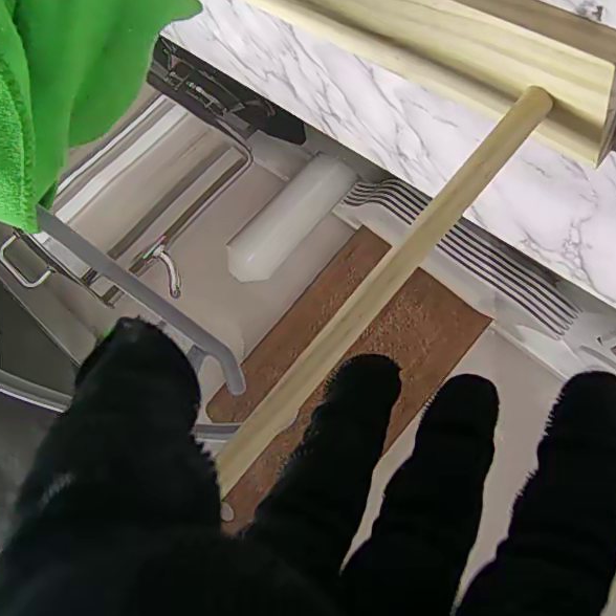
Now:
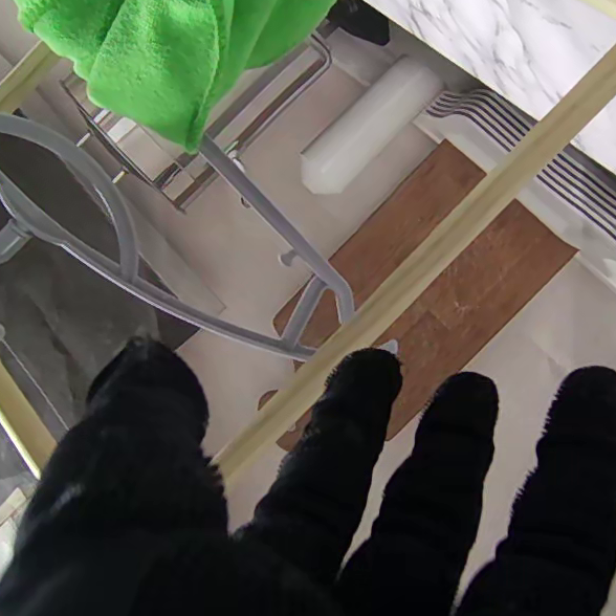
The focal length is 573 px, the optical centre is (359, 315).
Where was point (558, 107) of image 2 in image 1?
[448, 186]
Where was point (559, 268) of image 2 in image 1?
[477, 337]
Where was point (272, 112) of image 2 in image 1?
[199, 207]
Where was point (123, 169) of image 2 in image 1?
[49, 269]
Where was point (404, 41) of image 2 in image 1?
[319, 139]
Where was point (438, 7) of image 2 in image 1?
[344, 111]
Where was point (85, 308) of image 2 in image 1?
[8, 411]
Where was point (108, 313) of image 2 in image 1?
[28, 415]
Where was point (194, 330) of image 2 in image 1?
hidden
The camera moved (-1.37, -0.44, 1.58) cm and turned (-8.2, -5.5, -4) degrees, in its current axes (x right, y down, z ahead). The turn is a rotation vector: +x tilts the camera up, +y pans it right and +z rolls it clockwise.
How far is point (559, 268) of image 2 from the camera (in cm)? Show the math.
Same point in image 1: (477, 337)
Lens distortion: small
Without the rotation = (477, 337) rotated by (8.2, 5.5, 4) degrees = (537, 265)
Shift in x = 537 - 559 = -22 px
Pixels from centre = 537 - 359 = 178 px
Depth = (focal length · move right - pixels from centre · move ahead) / shift = (573 · (-1.37) - 178 · 1.58) / (-22) = (-785.01 - 281.24) / (-22) = -1066.25 / (-22) = 48.5 cm
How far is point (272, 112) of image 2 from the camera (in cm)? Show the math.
Same point in image 1: (199, 207)
Lens distortion: small
Without the rotation = (199, 207) rotated by (8.2, 5.5, 4) degrees = (263, 113)
Shift in x = 263 - 272 = -9 px, too small to triangulate
Estimated depth ≈ 59.5 cm
